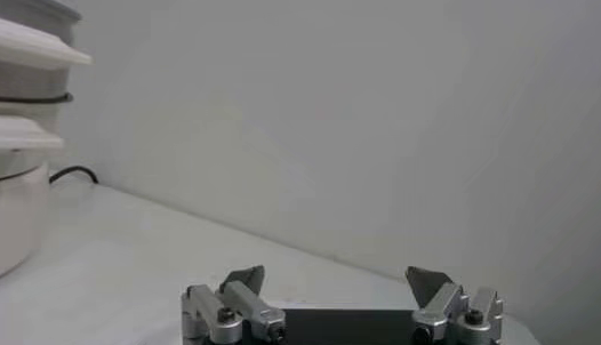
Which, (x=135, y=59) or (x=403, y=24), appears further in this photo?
(x=135, y=59)

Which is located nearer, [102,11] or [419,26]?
[419,26]

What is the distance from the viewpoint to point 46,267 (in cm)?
33.4

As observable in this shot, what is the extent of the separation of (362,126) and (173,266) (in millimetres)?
289

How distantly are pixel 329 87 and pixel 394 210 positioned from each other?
0.616 ft

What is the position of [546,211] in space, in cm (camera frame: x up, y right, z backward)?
(-5.0, 31.5, -46.4)

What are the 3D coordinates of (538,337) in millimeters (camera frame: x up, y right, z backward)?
(-225, 326, -489)

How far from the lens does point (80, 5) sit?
0.585 meters

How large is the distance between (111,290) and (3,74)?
17.9cm

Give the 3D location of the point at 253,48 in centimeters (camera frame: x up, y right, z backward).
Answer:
(16.9, -6.4, -52.8)

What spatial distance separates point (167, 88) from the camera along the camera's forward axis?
56.5 centimetres

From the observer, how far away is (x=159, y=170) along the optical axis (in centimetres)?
58.5

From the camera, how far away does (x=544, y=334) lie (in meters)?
0.486

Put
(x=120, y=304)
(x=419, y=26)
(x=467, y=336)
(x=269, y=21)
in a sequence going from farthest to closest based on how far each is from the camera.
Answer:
1. (x=269, y=21)
2. (x=419, y=26)
3. (x=120, y=304)
4. (x=467, y=336)

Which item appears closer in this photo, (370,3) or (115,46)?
(370,3)

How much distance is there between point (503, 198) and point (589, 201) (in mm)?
101

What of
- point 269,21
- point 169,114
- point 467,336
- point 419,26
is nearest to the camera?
point 467,336

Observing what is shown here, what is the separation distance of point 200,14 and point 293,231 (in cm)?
33.1

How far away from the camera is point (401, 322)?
15.7cm

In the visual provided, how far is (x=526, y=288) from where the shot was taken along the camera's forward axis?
0.483 meters

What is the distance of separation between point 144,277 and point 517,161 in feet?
1.465

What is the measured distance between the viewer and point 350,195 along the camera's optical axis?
52.1cm

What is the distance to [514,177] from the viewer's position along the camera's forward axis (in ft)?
1.533
